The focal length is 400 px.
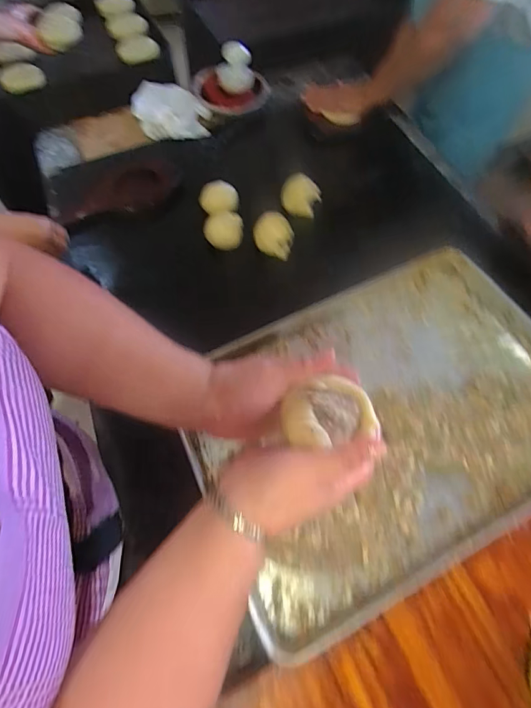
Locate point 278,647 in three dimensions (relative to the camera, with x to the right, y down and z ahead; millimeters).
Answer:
(13, 350, 536)

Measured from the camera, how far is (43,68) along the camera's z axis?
2.924 feet

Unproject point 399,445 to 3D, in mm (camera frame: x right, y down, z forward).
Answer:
(177, 116, 565)

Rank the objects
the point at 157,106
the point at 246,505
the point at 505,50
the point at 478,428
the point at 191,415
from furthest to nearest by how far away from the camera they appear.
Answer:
the point at 157,106 > the point at 505,50 > the point at 478,428 > the point at 191,415 > the point at 246,505

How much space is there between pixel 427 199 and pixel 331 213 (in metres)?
0.220

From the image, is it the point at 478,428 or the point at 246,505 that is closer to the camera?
the point at 246,505

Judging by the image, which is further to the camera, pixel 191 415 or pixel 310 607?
pixel 310 607

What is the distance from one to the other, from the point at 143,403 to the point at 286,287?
0.692 meters

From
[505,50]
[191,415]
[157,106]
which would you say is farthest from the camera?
[157,106]

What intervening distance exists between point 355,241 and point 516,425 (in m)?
0.554

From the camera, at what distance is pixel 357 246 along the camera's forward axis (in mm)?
998

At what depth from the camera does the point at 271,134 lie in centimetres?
91.4

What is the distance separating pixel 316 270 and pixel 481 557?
2.137 feet

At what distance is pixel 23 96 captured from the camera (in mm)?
908

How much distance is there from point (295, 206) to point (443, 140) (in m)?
0.546

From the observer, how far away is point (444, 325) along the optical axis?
30.03 inches

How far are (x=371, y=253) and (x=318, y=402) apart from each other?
2.417 ft

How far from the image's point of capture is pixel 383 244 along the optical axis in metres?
0.988

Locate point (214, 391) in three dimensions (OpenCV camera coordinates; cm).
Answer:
(-4.6, 3.0, 35.8)

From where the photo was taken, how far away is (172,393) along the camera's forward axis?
35.1cm

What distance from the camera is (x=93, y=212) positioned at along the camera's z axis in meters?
0.789

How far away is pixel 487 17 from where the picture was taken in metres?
0.719

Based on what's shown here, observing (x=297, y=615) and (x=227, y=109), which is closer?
(x=297, y=615)
